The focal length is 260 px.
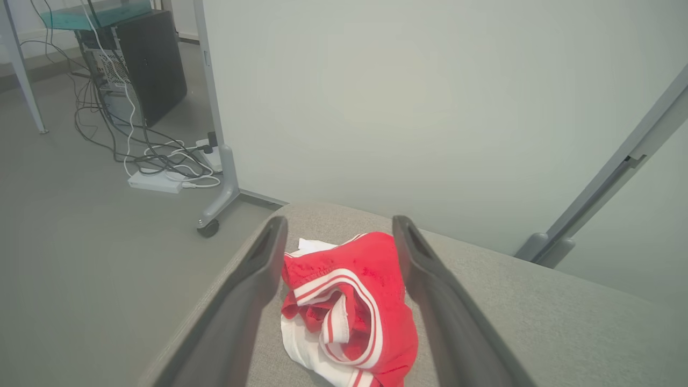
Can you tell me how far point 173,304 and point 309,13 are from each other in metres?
0.791

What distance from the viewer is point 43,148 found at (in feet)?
3.833

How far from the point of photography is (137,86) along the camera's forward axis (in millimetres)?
1216

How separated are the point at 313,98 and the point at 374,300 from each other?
53.1cm

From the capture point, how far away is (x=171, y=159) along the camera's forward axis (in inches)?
45.61

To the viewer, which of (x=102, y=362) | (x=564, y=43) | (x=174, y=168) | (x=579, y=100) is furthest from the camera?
(x=174, y=168)

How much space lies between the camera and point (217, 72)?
683mm

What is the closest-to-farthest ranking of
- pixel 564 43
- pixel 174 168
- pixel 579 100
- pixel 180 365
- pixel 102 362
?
pixel 180 365 → pixel 564 43 → pixel 579 100 → pixel 102 362 → pixel 174 168

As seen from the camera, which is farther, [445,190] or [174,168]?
[174,168]

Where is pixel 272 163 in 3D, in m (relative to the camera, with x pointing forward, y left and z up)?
(0.814, 0.210, 0.071)

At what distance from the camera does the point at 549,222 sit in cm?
65.9

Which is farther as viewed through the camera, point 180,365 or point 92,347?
point 92,347

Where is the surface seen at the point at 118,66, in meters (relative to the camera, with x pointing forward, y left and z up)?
(1.135, 0.982, 0.530)

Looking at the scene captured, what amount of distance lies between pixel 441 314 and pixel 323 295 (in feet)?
0.651

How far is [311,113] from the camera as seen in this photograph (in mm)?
675

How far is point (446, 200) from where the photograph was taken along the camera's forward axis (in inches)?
27.95

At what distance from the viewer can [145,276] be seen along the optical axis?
760 mm

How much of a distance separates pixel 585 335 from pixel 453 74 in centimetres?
47.2

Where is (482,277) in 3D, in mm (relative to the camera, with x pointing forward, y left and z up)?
(388, -206, -132)

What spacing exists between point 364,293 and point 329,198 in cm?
59.9

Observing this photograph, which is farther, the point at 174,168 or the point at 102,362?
the point at 174,168

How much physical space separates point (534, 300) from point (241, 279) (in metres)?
0.434

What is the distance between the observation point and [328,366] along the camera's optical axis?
0.240 meters
